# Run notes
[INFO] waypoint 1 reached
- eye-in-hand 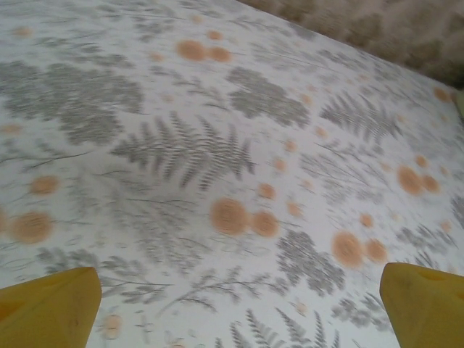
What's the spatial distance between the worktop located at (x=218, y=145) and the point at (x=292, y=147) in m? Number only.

0.099

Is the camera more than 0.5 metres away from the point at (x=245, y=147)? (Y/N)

N

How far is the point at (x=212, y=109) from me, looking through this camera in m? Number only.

0.354

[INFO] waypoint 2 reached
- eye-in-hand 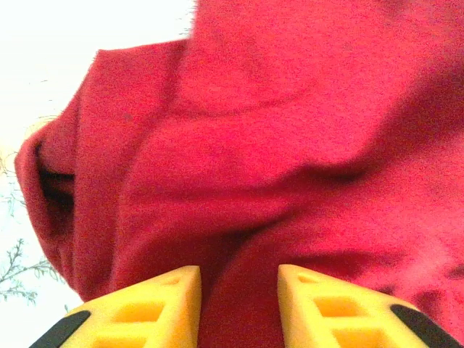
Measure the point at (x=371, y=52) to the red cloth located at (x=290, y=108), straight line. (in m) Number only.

0.038

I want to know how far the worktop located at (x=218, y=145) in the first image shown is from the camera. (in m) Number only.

0.333

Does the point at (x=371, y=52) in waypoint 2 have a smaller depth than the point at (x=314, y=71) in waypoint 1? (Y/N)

Y

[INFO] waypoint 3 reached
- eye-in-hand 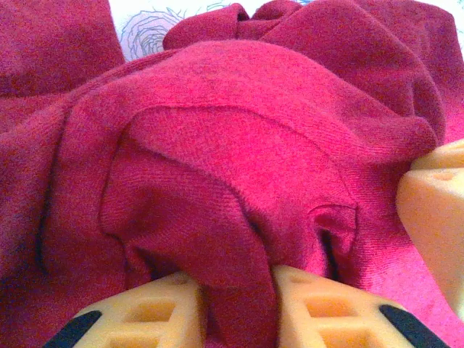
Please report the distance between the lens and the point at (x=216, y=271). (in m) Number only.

0.072

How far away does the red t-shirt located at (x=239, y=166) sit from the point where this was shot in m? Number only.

0.069

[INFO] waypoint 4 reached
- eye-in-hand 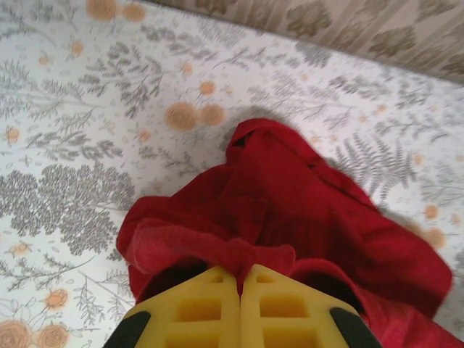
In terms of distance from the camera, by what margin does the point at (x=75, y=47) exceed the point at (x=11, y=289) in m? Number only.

0.059

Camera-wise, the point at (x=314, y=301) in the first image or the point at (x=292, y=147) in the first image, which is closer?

point at (x=314, y=301) in the first image

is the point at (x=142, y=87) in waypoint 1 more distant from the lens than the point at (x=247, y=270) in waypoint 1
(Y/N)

Y

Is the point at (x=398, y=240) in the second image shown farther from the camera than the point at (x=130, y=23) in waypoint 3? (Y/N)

N

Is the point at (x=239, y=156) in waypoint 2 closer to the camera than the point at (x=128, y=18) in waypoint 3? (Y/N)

Y

